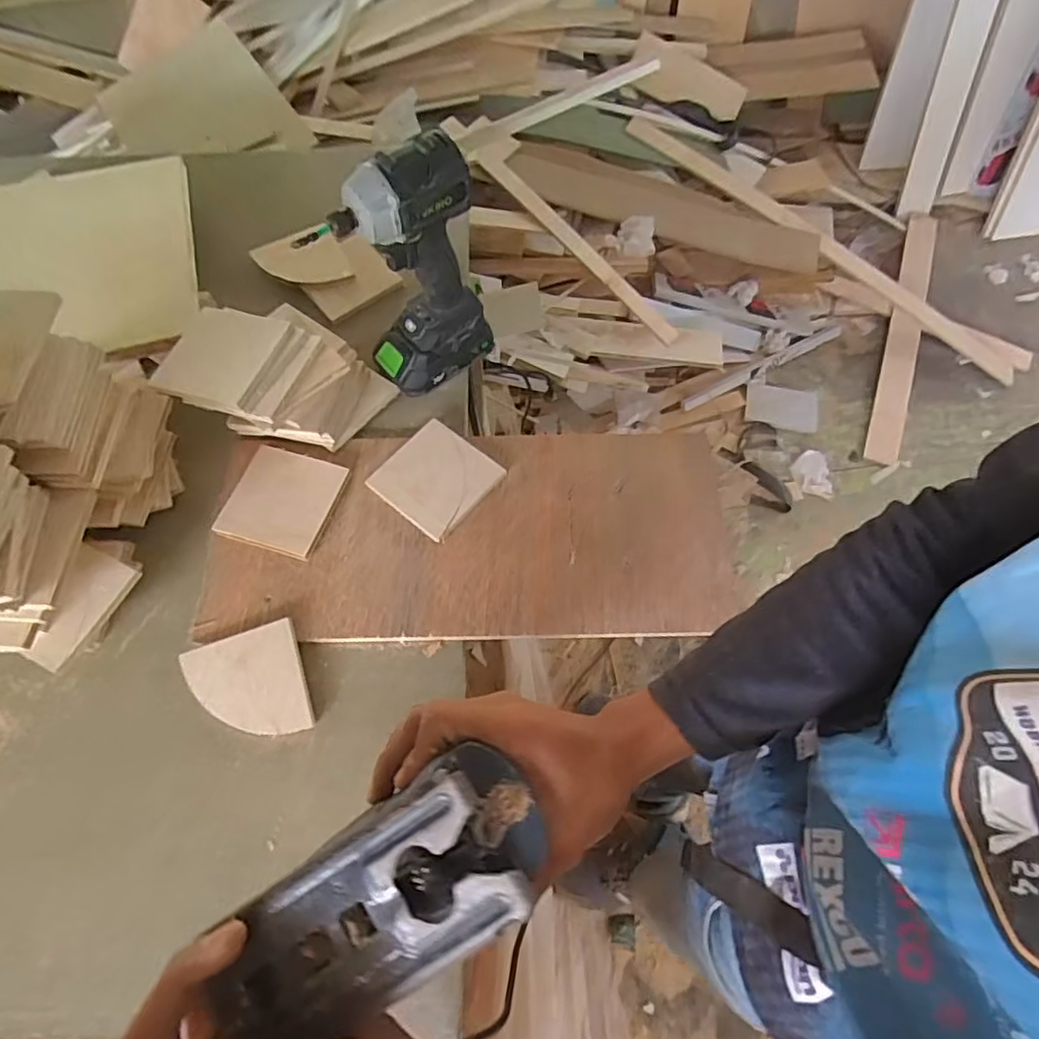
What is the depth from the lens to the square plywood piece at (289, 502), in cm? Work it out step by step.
Edge pixels: (235, 486), (329, 516)
True size across the line of sight ~ 9.7 cm
Apparent size = sqrt((329 - 235)**2 + (516 - 486)**2) = 99 px
Focal length ~ 610 px
Distance = focal length * true size / apparent size = 610 * 9.7 / 99 = 59.8 cm
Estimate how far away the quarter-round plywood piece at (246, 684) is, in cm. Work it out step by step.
Edge pixels: (185, 683), (298, 645)
True size across the line of sight ~ 10.3 cm
Apparent size = sqrt((298 - 185)**2 + (683 - 645)**2) = 119 px
Distance = focal length * true size / apparent size = 610 * 10.3 / 119 = 52.8 cm
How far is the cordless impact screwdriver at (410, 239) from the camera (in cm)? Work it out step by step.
Edge pixels: (357, 166), (487, 355)
True size across the line of sight ~ 21.7 cm
Apparent size = sqrt((487 - 357)**2 + (355 - 166)**2) = 229 px
Distance = focal length * true size / apparent size = 610 * 21.7 / 229 = 57.8 cm
